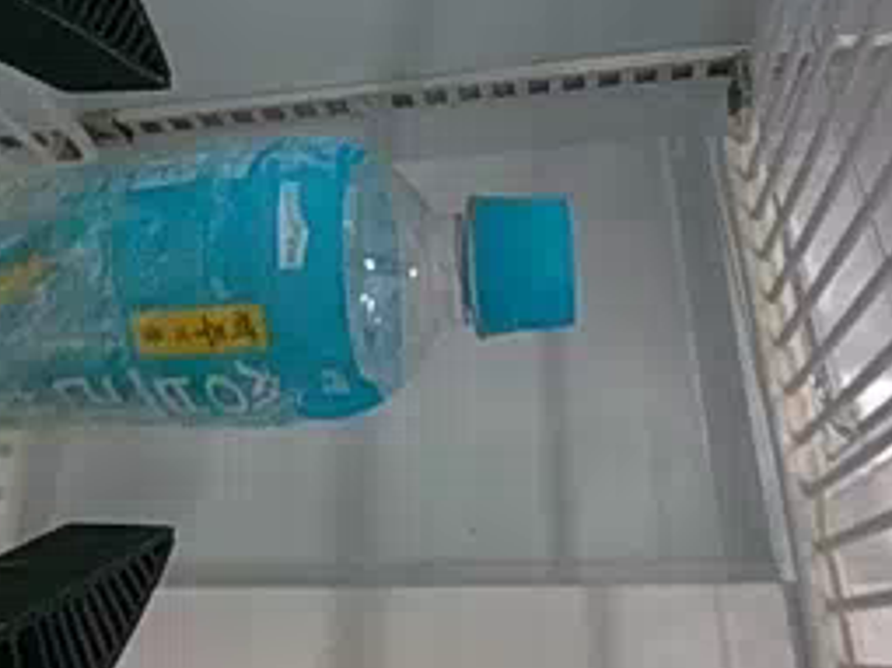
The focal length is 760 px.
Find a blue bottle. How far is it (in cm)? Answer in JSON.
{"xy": [229, 285], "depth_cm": 15.0}
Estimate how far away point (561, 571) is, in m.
0.275
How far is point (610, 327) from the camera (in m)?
0.309
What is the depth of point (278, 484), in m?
0.303
